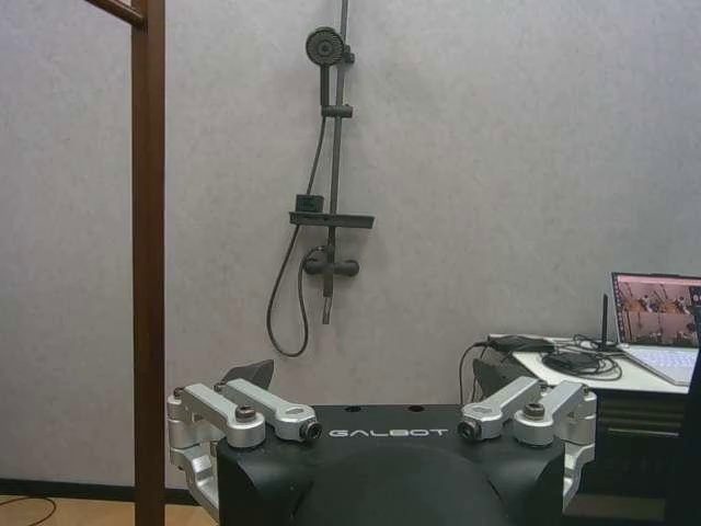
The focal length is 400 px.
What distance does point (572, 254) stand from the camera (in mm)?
1444

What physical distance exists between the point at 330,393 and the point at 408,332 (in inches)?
14.82

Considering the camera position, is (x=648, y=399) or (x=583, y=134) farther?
(x=583, y=134)

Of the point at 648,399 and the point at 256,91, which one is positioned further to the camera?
the point at 256,91

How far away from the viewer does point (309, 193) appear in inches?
56.71

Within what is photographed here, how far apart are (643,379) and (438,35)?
125.0 cm

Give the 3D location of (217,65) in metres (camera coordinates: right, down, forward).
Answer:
(-0.448, -0.697, 1.411)

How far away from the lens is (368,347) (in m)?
1.487

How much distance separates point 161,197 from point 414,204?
0.930m

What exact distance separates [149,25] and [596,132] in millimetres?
1446

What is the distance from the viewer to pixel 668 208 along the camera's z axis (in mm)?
1425

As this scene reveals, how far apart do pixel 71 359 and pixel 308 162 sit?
1.160 metres

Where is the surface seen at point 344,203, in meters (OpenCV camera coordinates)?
(0.007, -0.205, 1.449)

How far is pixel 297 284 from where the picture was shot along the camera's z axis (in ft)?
4.721

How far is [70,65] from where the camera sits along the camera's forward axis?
1392 millimetres

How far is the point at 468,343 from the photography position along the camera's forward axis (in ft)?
4.840

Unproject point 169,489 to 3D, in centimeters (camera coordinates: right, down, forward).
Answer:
(-66.2, 87.7, 150.0)

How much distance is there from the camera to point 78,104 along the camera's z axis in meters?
1.402

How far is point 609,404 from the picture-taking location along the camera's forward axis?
1.037m

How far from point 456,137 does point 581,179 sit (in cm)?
47.8

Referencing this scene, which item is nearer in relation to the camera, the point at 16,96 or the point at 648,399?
the point at 648,399
